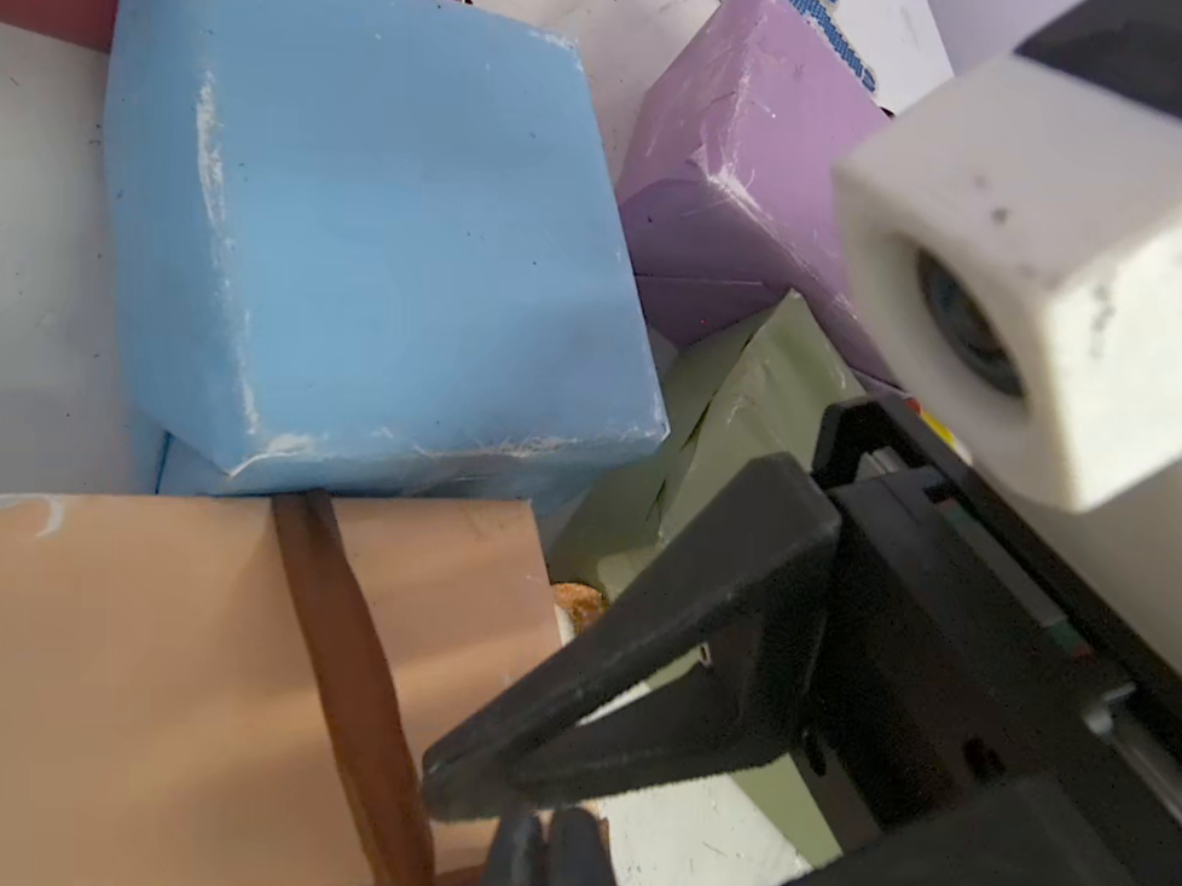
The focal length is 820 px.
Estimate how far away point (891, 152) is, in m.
0.084
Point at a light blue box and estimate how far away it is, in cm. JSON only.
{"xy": [378, 311], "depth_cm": 19.5}
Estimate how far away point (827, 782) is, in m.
0.159
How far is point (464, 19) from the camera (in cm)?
24.0
